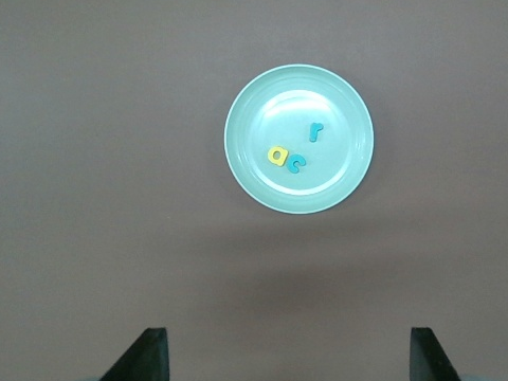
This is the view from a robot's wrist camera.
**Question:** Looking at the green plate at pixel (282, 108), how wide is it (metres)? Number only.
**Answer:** 0.197

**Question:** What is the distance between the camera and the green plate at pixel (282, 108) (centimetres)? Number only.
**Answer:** 55.6

